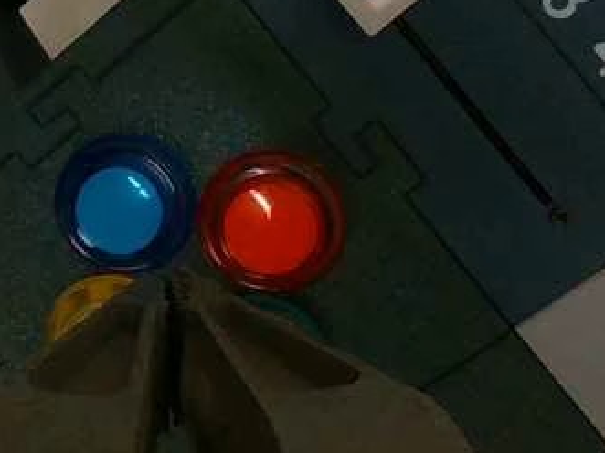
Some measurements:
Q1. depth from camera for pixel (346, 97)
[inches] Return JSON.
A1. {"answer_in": 6.7}

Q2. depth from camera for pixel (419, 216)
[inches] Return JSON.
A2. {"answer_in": 7.0}

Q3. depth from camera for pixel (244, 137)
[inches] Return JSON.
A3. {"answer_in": 6.8}

